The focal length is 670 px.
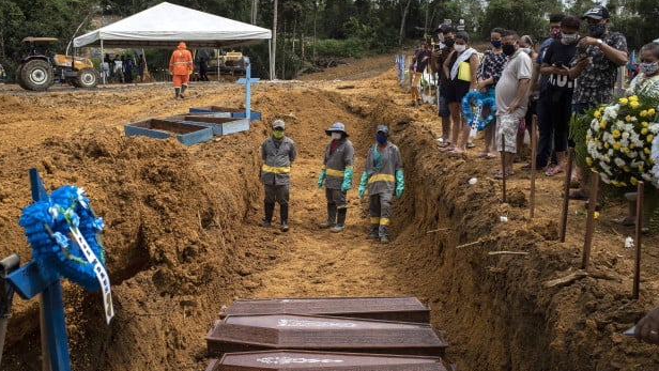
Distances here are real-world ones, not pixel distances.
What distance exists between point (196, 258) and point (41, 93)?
68.9 ft

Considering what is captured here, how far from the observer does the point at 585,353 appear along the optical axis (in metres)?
4.51

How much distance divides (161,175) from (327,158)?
20.3 feet

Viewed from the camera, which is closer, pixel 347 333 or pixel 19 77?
pixel 347 333

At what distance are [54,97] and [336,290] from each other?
55.7 feet

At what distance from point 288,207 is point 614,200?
7.04m

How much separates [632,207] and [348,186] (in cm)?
551

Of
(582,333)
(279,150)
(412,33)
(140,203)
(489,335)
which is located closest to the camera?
(582,333)

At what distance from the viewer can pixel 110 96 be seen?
2292cm

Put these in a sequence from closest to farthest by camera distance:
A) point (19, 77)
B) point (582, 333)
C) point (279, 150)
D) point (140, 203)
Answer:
point (582, 333) < point (140, 203) < point (279, 150) < point (19, 77)

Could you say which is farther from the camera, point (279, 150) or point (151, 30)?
point (151, 30)

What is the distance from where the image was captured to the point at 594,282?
4.97 metres

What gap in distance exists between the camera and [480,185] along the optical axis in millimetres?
8587

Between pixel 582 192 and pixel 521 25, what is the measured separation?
3804 centimetres

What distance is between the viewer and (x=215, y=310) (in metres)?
8.16

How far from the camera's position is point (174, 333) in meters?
6.63

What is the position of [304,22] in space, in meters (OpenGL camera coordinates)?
(-1.64, 10.55, -43.61)

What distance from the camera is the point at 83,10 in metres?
40.7

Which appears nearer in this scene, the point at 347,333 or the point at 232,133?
the point at 347,333

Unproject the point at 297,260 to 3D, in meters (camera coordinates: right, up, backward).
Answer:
(-0.49, -1.17, -10.44)

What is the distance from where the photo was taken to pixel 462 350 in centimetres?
693

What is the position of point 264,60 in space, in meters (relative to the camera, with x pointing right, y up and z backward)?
(-4.18, 8.07, -43.24)

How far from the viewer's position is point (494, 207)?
24.7ft
